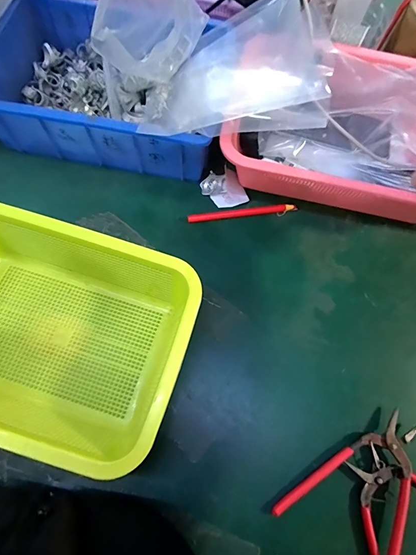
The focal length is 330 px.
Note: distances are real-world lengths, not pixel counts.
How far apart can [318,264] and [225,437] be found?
22.9 centimetres

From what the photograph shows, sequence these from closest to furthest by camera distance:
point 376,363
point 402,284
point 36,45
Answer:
point 376,363 < point 402,284 < point 36,45

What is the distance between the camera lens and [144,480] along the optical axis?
309 millimetres

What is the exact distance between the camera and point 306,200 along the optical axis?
0.439m

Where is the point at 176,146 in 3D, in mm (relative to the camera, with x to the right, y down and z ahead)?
(-37, -153, 390)

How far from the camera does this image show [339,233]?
424 mm

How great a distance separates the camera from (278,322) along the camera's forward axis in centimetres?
38.0

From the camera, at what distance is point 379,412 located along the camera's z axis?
347mm

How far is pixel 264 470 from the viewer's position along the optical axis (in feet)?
1.051

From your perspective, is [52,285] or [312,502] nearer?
[312,502]

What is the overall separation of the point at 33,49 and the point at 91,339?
0.428 metres

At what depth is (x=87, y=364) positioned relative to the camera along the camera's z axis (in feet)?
1.143

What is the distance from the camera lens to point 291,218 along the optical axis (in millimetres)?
432

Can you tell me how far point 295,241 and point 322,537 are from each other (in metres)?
0.314

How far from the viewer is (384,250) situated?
1.384 feet

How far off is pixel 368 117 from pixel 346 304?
21.7cm

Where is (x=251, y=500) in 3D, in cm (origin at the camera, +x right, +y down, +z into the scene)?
(4.2, 21.4, 31.0)

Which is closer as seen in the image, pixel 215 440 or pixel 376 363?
pixel 215 440

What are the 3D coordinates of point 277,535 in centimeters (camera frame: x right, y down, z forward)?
(6.5, 24.0, 30.0)

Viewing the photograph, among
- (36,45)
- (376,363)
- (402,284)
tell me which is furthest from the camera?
(36,45)

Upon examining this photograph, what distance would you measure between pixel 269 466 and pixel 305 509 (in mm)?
48

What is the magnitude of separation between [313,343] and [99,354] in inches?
9.28
